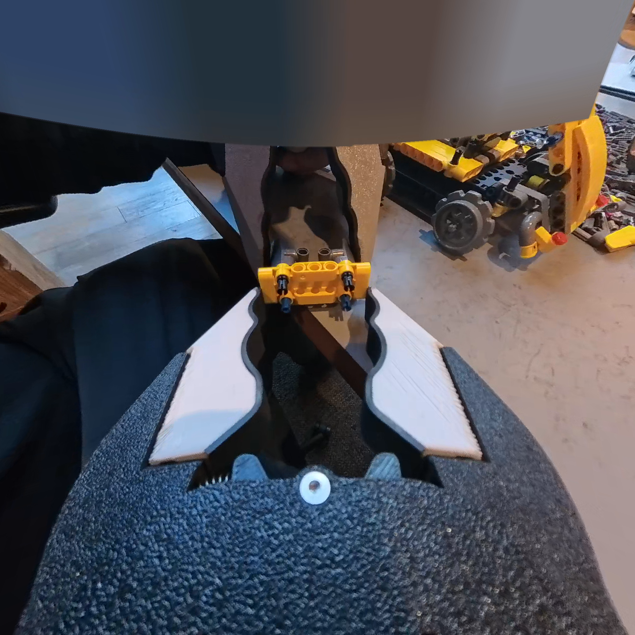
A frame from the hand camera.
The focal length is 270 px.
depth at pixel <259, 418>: 7 cm
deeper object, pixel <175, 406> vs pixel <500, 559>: pixel <175, 406>
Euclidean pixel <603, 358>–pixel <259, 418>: 19 cm
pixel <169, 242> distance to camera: 33 cm
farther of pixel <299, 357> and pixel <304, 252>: pixel <299, 357>
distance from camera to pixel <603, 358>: 14 cm
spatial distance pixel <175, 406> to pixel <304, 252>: 11 cm
